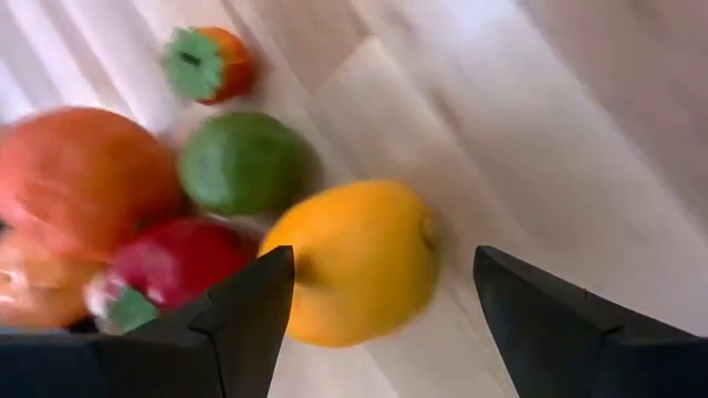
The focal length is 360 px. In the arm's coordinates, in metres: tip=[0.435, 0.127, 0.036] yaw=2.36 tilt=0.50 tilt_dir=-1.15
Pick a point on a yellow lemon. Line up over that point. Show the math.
Yellow lemon: pixel (354, 260)
Where the gripper would land: (393, 261)
Error right in the image ≈ -0.011 m
Error up in the image ≈ 0.001 m
Image right, in the arm's axes = (cos(yaw), sin(yaw)) = (cos(2.36), sin(2.36)) = (-0.710, 0.704)
Image up, in the arm's axes = (-sin(yaw), cos(yaw)) = (-0.704, -0.710)
Move = error right × image right + error up × image up = -0.011 × (-0.710, 0.704) + 0.001 × (-0.704, -0.710) = (0.007, -0.008) m
Goal = tip + move = (0.435, 0.127) + (0.007, -0.008) = (0.442, 0.119) m
Length of the move = √(0.007² + (-0.008)²) = 0.011 m
Lined up before moving (within 0.02 m)? 0.011 < 0.02, so yes
